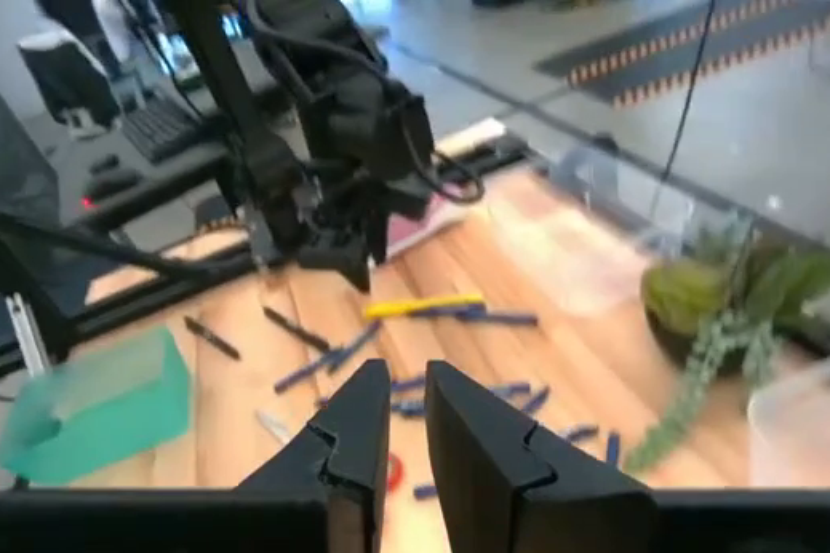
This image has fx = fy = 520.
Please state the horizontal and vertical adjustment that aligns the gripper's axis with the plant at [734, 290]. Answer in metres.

Right by 0.27 metres / down by 0.08 metres.

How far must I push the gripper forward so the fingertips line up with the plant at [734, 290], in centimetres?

26 centimetres.

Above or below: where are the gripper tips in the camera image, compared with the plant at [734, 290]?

Below.

